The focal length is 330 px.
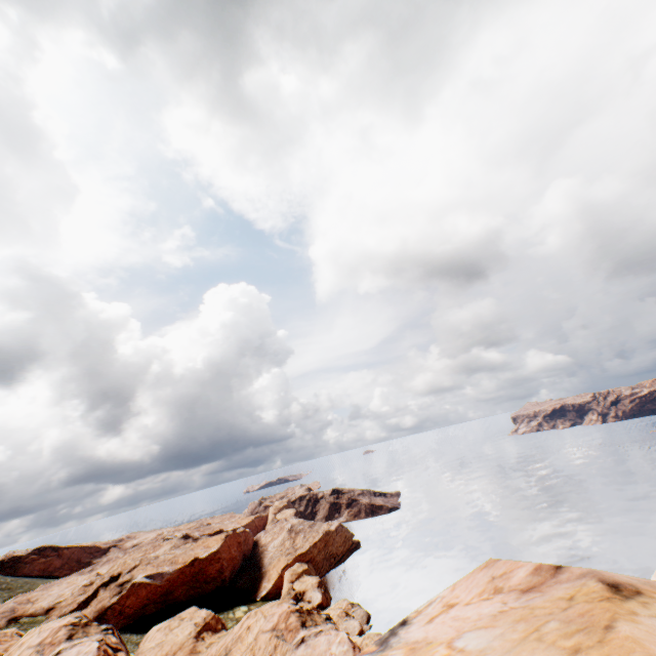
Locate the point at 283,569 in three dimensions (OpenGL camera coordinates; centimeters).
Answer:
(-847, -4588, -6234)

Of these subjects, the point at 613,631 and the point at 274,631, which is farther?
the point at 274,631

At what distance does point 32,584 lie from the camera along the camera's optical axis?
2680 inches

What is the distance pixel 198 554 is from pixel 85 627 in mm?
29387

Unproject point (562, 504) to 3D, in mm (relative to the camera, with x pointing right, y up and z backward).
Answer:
(52305, -39486, -73250)

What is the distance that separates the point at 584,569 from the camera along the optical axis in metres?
4.51

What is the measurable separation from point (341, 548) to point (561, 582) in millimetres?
80150

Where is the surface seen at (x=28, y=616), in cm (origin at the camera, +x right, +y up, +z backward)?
(-4813, -4632, -5266)

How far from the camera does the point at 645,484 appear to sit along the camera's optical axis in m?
73.2

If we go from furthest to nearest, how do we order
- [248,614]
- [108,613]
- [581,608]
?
[108,613], [248,614], [581,608]

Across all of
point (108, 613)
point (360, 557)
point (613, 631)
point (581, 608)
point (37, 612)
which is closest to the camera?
point (613, 631)

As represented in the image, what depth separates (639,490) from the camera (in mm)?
70688

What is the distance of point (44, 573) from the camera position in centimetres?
7719

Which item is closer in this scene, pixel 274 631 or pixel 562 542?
pixel 274 631

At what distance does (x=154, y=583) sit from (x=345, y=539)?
37717 millimetres

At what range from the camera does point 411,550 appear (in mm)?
68688

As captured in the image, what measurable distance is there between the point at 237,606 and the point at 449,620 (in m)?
69.4

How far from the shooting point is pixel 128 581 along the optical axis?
5416 cm

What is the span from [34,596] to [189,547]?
85.0 feet

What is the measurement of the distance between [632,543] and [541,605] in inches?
2806

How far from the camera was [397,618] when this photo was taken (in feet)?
153

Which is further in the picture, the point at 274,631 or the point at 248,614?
the point at 248,614

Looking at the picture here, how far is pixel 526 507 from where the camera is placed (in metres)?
76.9
